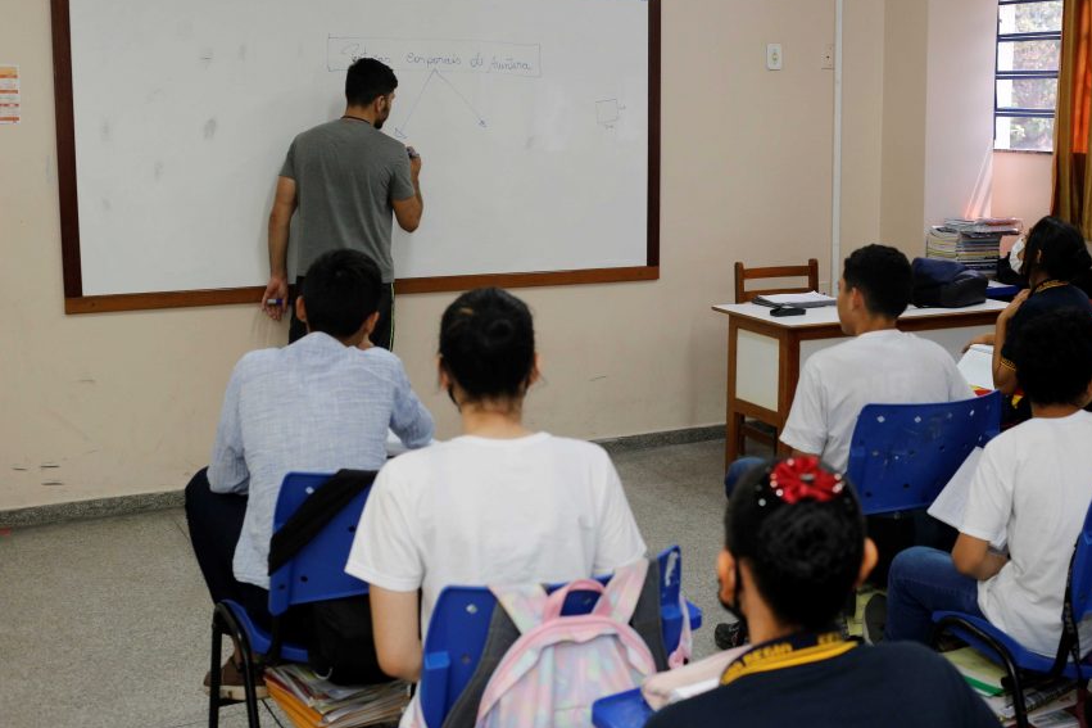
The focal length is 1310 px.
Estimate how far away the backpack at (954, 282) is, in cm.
538.3
